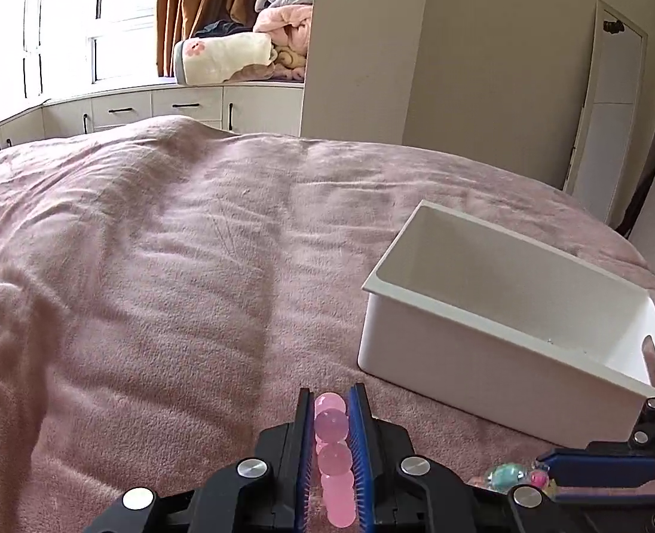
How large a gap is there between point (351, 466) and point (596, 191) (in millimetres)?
1955

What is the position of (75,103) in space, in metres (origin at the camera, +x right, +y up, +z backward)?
(-1.287, 0.885, -1.439)

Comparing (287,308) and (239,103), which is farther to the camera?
(239,103)

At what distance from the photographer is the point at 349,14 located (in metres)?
1.049

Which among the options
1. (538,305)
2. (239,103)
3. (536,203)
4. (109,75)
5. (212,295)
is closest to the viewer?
(212,295)

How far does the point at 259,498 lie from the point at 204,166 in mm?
613

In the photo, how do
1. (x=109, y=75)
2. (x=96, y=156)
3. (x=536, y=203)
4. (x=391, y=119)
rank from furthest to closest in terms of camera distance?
1. (x=109, y=75)
2. (x=391, y=119)
3. (x=536, y=203)
4. (x=96, y=156)

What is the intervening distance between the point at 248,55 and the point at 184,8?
2.184ft

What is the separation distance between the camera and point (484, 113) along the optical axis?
1.303 metres

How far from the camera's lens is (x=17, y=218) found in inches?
16.74

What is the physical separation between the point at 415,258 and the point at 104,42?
8.345 feet

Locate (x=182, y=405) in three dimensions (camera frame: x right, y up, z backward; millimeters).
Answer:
(-104, -97, -233)

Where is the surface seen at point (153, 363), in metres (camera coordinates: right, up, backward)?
(-0.132, -0.071, -0.249)

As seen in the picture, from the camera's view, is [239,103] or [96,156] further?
[239,103]

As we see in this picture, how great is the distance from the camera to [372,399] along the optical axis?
0.913ft

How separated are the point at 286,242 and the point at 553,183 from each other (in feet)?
5.113

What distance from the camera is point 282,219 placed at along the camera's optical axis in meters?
0.486

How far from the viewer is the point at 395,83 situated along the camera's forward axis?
3.906ft

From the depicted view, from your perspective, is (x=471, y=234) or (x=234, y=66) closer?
(x=471, y=234)

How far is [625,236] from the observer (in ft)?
5.081

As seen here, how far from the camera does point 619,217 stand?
153.2 centimetres

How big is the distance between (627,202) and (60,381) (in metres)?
2.279

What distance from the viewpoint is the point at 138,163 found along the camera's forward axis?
0.501 m
